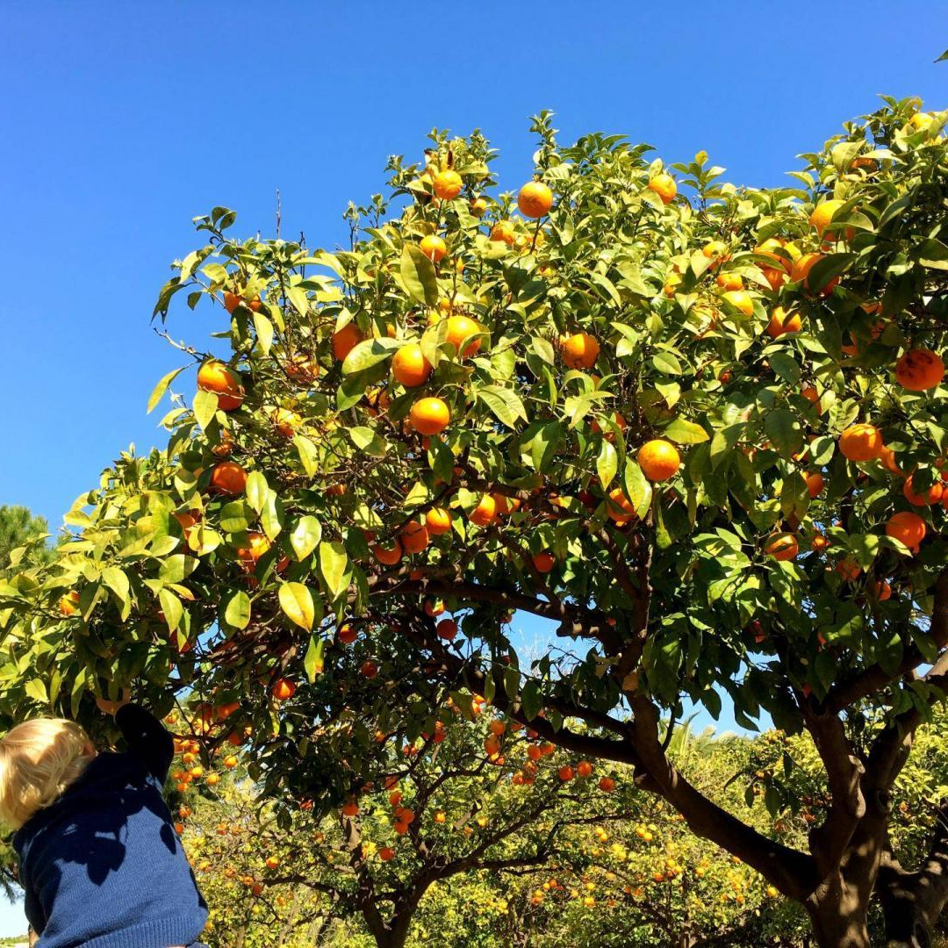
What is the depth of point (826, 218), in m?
1.76
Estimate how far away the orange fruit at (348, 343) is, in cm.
182.7
